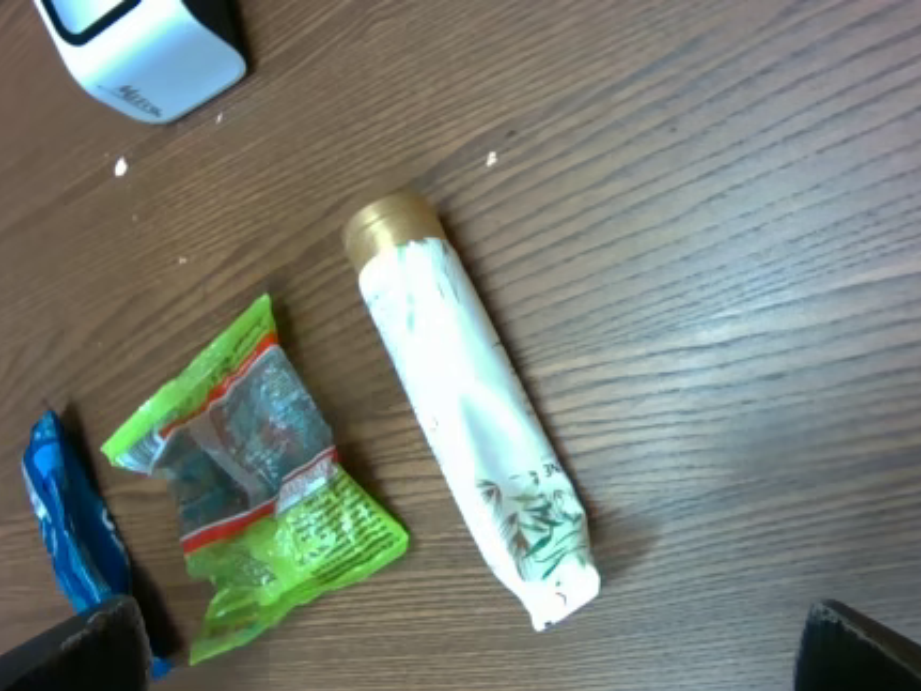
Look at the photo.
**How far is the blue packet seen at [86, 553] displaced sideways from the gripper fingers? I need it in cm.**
Left by 24.7 centimeters

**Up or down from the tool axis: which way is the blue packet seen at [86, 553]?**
Down

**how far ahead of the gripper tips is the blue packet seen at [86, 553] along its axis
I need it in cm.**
28.3 centimeters

